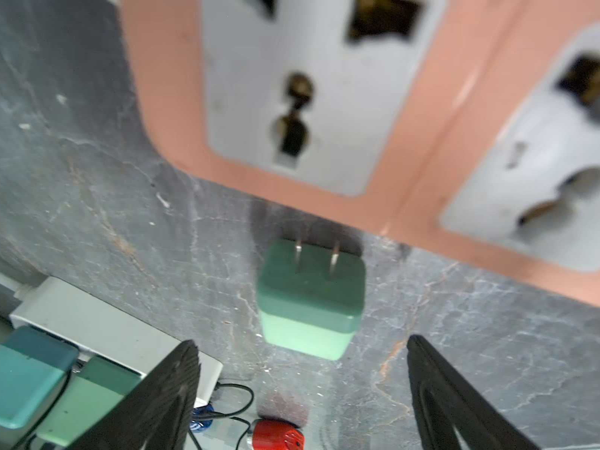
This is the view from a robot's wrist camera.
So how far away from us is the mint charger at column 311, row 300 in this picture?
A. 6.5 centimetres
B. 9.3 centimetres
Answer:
B
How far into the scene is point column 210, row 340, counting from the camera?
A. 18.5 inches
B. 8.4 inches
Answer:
B
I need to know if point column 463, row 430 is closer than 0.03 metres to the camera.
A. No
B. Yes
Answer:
A
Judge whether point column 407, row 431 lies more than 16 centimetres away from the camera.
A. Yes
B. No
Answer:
A
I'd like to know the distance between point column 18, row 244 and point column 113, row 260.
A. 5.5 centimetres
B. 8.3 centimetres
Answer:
B
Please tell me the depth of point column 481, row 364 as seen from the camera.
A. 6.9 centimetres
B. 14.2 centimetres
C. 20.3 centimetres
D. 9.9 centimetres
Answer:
B
